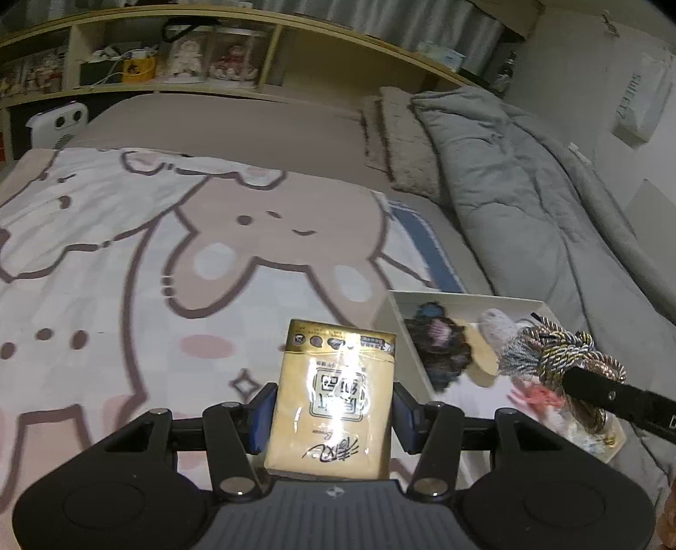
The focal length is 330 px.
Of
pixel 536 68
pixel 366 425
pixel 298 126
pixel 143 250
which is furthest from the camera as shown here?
pixel 536 68

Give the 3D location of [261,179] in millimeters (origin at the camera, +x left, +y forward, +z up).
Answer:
(127, 527, 163)

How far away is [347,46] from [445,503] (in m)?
1.364

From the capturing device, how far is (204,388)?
0.810ft

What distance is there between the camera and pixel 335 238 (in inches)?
18.50

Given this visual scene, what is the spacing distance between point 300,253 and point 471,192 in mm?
430

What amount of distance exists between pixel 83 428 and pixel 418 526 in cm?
25.4

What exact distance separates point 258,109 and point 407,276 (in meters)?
0.709

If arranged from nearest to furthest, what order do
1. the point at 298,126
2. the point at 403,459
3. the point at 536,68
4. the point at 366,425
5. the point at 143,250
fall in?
the point at 366,425 < the point at 403,459 < the point at 143,250 < the point at 298,126 < the point at 536,68

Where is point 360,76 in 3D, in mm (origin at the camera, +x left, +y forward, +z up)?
(-89, 1137, 796)

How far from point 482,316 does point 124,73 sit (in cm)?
122.9

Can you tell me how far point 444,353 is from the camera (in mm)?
305

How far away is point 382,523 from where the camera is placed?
4.6 centimetres

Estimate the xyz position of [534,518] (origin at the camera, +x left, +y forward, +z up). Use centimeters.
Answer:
(-3.7, 4.0, -4.4)

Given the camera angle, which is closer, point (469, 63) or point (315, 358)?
point (315, 358)

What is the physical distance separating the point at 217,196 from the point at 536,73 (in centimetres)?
142.2

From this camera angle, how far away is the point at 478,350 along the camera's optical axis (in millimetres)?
356

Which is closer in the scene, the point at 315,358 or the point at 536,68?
the point at 315,358

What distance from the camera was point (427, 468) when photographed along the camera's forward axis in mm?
64

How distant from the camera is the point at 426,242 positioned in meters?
0.548

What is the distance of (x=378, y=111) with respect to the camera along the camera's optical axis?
94.2 centimetres

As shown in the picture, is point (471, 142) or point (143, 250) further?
point (471, 142)

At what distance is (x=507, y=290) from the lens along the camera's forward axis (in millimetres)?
527
